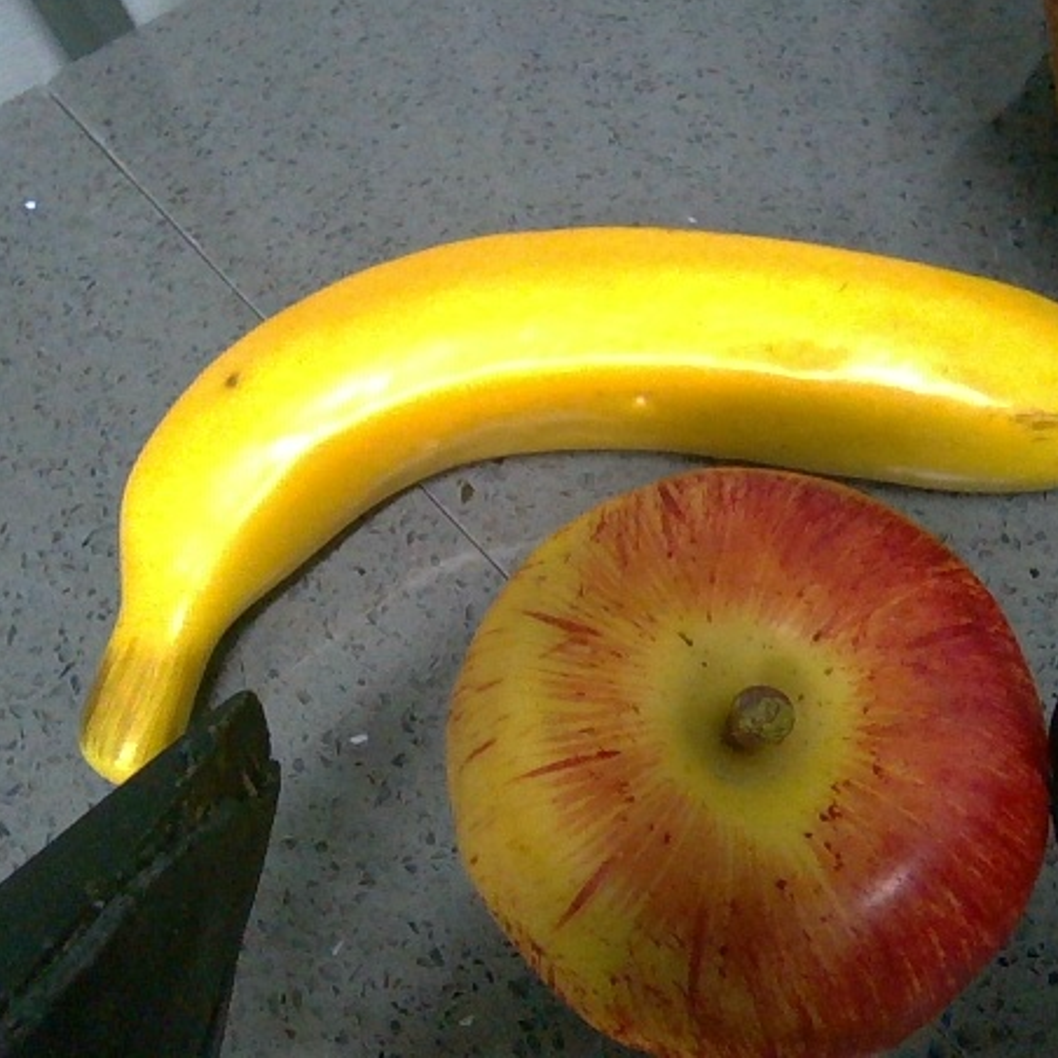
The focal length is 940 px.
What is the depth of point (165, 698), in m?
0.16
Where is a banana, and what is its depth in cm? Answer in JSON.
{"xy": [804, 356], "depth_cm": 15.4}
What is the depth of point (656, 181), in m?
0.23
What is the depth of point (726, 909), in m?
0.08
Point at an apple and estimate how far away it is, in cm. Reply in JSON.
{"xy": [747, 729], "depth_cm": 8.9}
